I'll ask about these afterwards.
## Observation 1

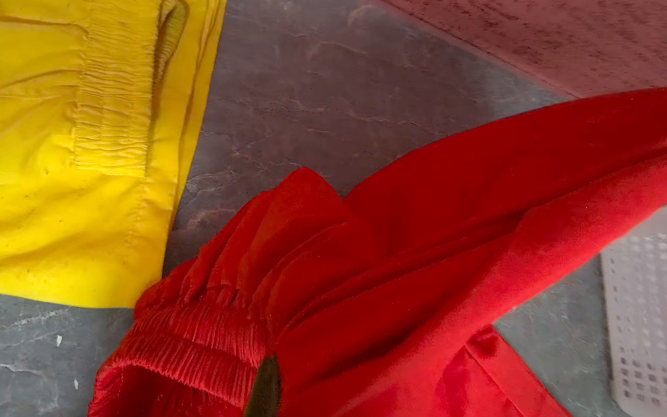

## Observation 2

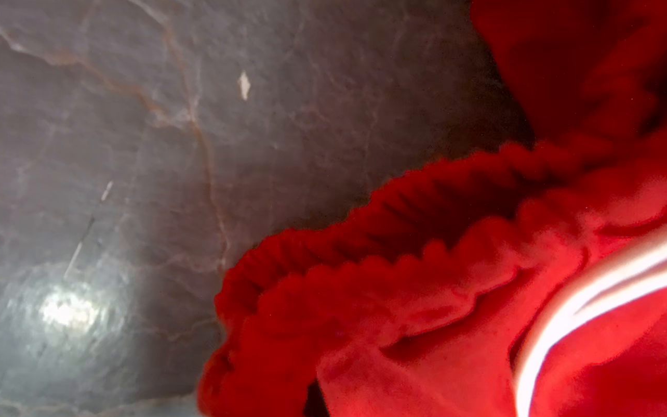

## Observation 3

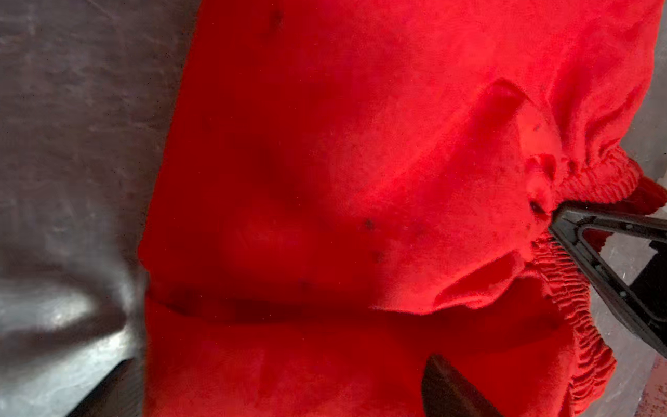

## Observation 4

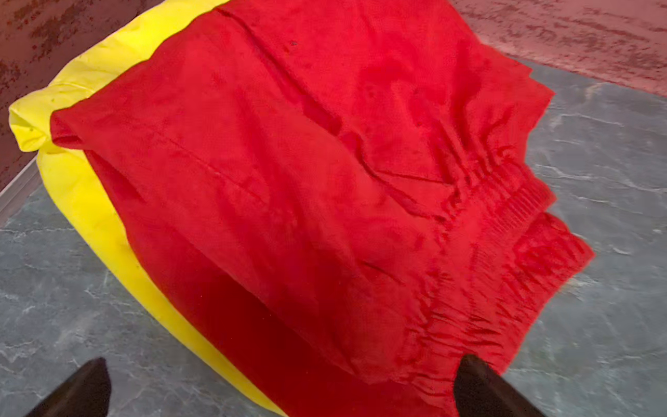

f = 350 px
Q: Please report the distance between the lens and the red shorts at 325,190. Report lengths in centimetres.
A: 17.3 centimetres
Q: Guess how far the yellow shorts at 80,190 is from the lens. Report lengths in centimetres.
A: 19.3 centimetres
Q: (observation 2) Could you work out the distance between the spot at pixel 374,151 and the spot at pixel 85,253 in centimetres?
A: 7.8 centimetres
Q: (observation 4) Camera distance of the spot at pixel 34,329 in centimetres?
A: 18.2 centimetres
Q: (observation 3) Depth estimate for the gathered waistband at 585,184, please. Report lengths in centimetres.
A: 21.9 centimetres
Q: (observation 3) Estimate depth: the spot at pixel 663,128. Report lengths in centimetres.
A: 37.2 centimetres
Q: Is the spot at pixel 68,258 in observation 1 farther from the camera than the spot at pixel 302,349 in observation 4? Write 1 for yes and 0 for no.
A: 1
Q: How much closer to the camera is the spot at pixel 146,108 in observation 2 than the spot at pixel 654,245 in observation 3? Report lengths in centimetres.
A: 15.7 centimetres
